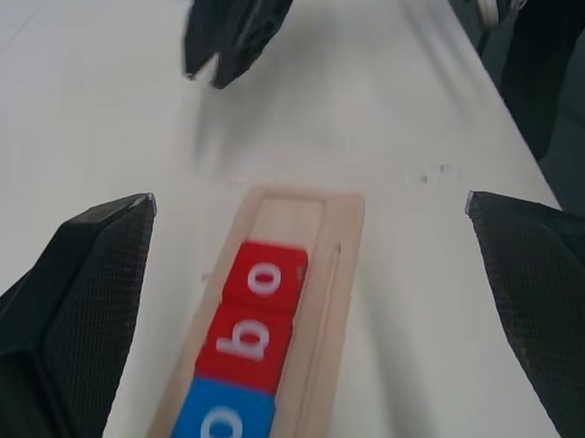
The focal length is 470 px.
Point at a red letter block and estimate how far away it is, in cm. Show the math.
Position in the image: (268, 273)
Endpoints: (231, 269), (302, 284)
Size in pixels = √((302 - 231)² + (284 - 269)²) = 73 px
True size ≈ 2.8 cm
Distance = focal length × true size / size in pixels = 470 × 2.8 / 73 = 18.0 cm
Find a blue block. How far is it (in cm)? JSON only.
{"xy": [221, 413], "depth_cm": 14.6}
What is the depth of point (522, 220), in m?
0.083
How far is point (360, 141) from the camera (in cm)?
26.3
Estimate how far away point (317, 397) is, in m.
0.158
